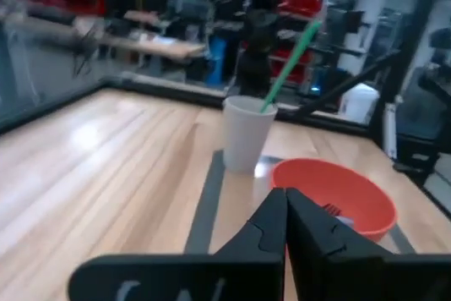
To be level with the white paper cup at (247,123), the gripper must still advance 304 mm.
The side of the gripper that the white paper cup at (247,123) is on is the left.
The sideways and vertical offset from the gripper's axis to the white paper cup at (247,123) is 33 mm left and 39 mm down.
